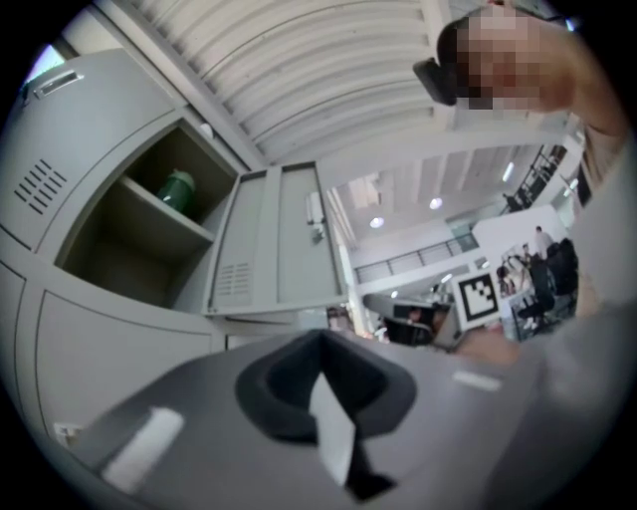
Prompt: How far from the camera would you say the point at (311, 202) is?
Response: The camera is 32.6 cm from the point at (311, 202).

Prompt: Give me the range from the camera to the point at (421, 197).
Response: Depth: 502.2 cm.

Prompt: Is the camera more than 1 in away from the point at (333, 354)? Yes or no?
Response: yes

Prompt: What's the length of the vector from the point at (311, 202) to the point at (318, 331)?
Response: It's about 28.2 cm.

